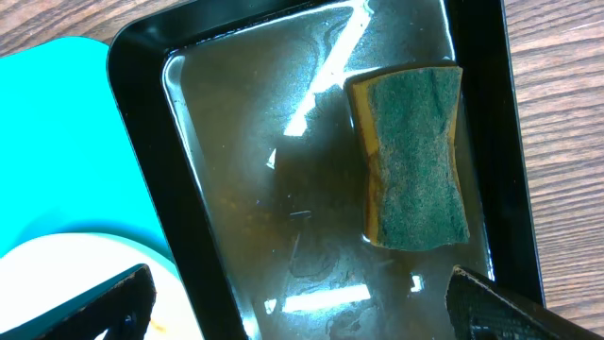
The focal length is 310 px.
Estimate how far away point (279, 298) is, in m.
0.213
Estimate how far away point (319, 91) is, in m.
0.183
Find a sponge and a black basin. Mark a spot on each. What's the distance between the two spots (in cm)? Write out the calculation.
Sponge: at (414, 155), depth ≈ 15.7 cm
Black basin: at (491, 142), depth ≈ 15.9 cm
Gap across the image ≈ 4.2 cm
Depth gap = 15.9 - 15.7 = 0.2 cm
Distance = √(gap across the image² + depth gap²) = √(4.2² + 0.2²) = 4.2 cm
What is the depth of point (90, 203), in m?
0.218
